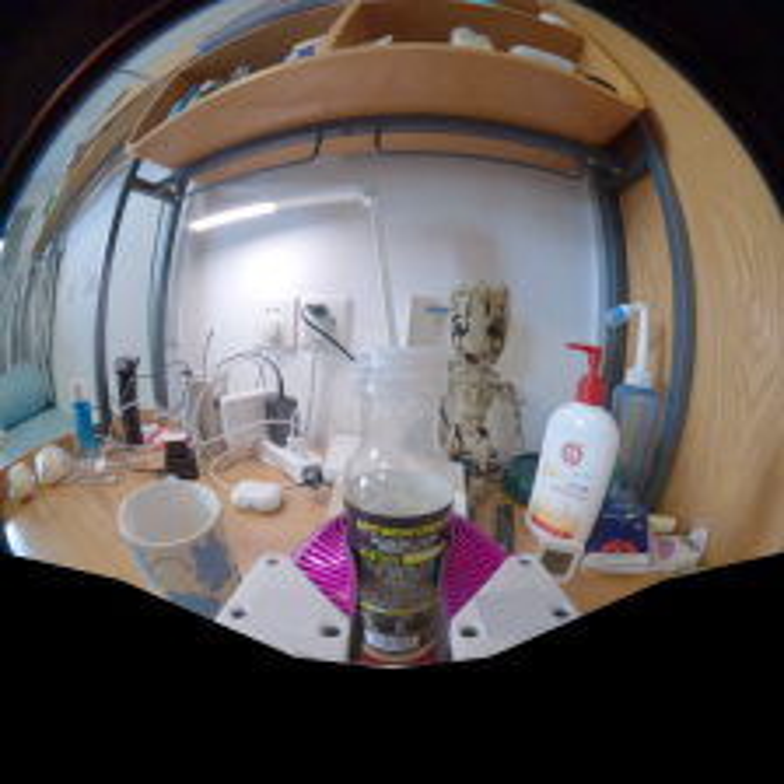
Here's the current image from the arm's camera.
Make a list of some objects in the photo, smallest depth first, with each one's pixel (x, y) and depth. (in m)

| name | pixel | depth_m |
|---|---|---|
| white patterned cup | [173, 530] | 0.176 |
| dark blue box | [621, 530] | 0.215 |
| white pump bottle | [579, 446] | 0.230 |
| blue bottle | [635, 404] | 0.267 |
| white power strip | [288, 463] | 0.377 |
| white power adapter | [271, 330] | 0.489 |

